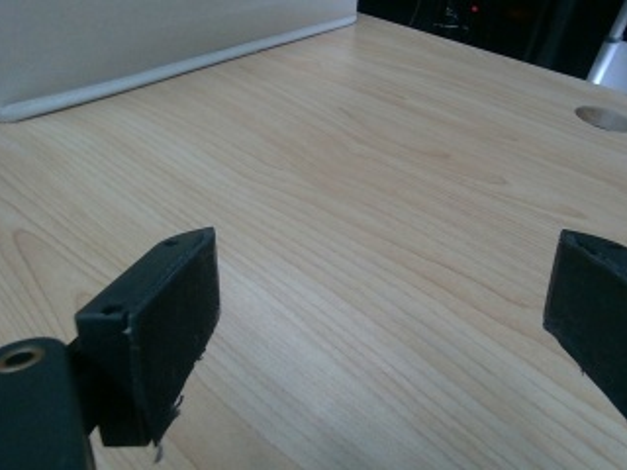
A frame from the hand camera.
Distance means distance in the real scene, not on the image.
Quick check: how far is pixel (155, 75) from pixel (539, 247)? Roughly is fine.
32 cm.

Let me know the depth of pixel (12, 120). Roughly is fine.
29 cm.

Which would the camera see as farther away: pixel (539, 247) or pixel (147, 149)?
Pixel (147, 149).

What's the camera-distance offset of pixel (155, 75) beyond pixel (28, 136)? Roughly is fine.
8 cm.

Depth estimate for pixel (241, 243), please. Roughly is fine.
21 cm.

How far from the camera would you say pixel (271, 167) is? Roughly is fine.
27 cm.

